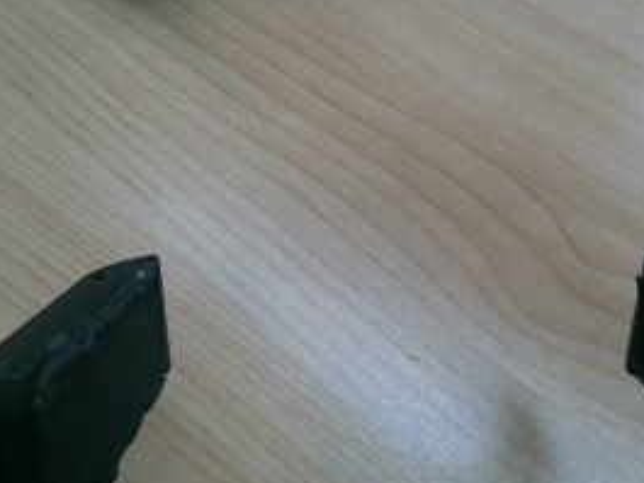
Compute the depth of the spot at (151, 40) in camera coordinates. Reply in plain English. The depth of the spot at (151, 40) is 7.8 inches.
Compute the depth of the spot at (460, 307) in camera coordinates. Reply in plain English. The depth of the spot at (460, 307) is 5.5 inches.
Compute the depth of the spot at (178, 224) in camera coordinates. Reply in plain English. The depth of the spot at (178, 224) is 6.2 inches.
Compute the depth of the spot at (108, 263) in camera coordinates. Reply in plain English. The depth of the spot at (108, 263) is 5.9 inches.
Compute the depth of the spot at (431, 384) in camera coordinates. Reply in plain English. The depth of the spot at (431, 384) is 5.1 inches.
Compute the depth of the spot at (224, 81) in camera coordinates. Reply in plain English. The depth of the spot at (224, 81) is 7.3 inches.
